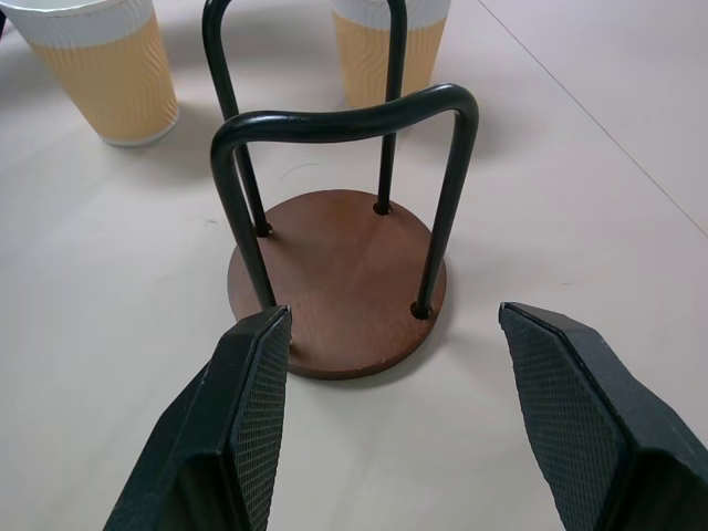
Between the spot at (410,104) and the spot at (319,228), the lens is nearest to the spot at (410,104).
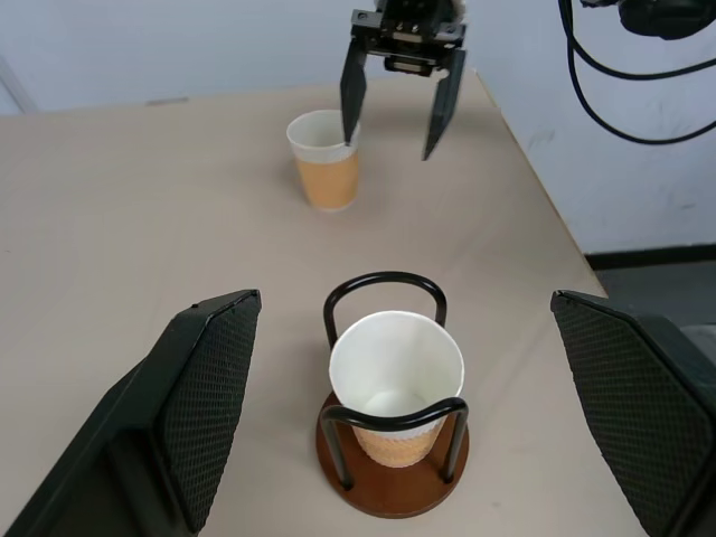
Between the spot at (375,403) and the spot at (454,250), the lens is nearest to the spot at (375,403).
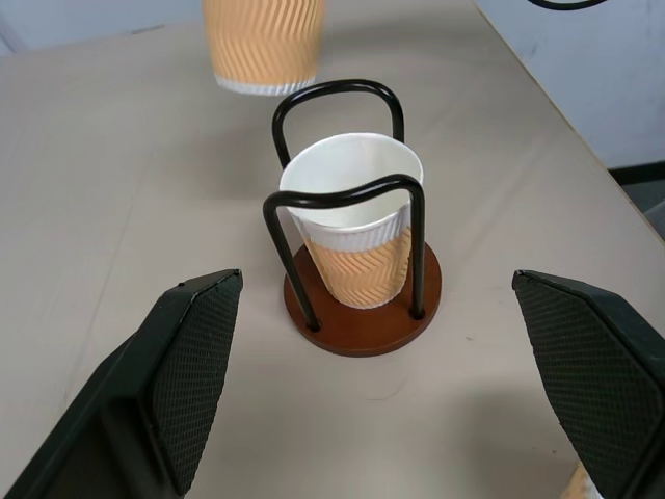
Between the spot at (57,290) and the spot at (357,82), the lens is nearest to the spot at (357,82).
